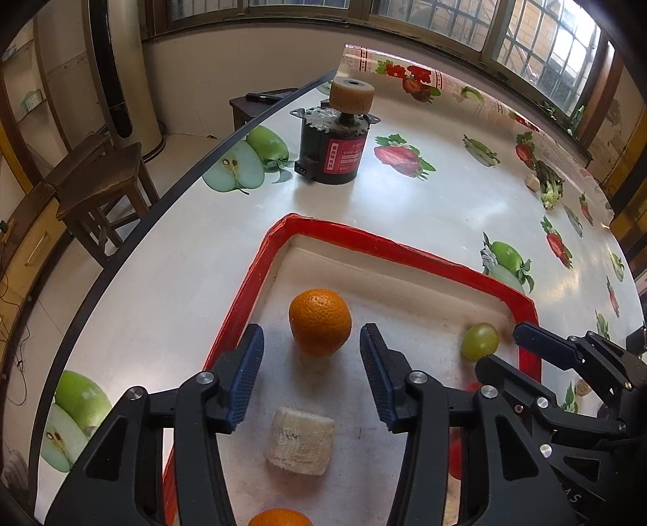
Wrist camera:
**Question:** Quick one: depth of the pale foam block at pixel x=300, y=445?
**Answer:** Roughly 8.8 cm.

**Question:** I'd like the distance from the camera to the spot at x=500, y=138.
**Answer:** Roughly 33.8 cm.

**Question:** Let me know the depth of the orange at pixel x=320, y=322.
**Answer:** Roughly 11.2 cm.

**Question:** How far does the red-rimmed tray at pixel x=388, y=247 lie from the point of view of this shot?
**Answer:** Roughly 14.8 cm.

**Question:** Is the green round fruit at pixel x=480, y=342 less than 9.5 cm out from the lens?
**Answer:** No.

**Question:** Give me the depth of the red label at pixel x=336, y=150.
**Answer:** Roughly 18.4 cm.

